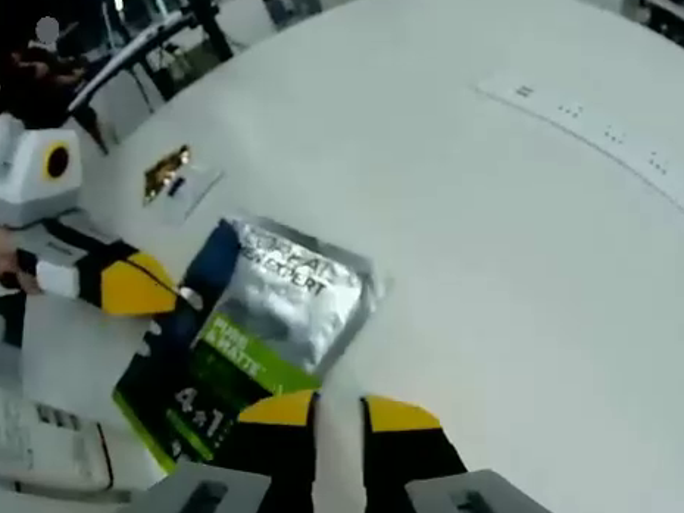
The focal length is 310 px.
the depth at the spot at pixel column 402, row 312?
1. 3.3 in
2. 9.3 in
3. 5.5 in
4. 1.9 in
3.
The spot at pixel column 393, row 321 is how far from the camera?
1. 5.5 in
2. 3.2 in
1.
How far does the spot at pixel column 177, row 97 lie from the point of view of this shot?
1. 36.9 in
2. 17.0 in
2.
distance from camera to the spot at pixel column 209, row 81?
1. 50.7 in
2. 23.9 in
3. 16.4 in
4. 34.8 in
3.
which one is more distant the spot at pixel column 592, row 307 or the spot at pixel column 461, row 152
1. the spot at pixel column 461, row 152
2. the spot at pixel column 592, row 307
1.
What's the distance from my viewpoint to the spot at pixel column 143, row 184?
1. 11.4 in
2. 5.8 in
1.
